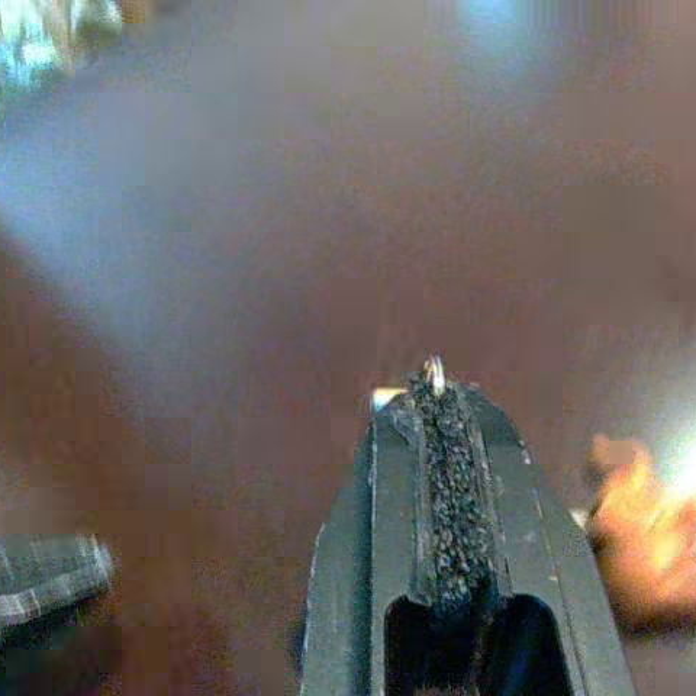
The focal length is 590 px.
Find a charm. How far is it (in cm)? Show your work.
Position in the image: (651, 534)
Opposite edges: (621, 441), (682, 631)
Span in the image = √((682 - 621)² + (631 - 441)²) = 200 px
Physical span ≈ 4.1 cm
Distance = focal length × physical span / span in the image = 590 × 4.1 / 200 = 12.1 cm
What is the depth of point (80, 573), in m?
0.133
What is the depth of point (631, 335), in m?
0.158
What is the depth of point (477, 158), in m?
0.236
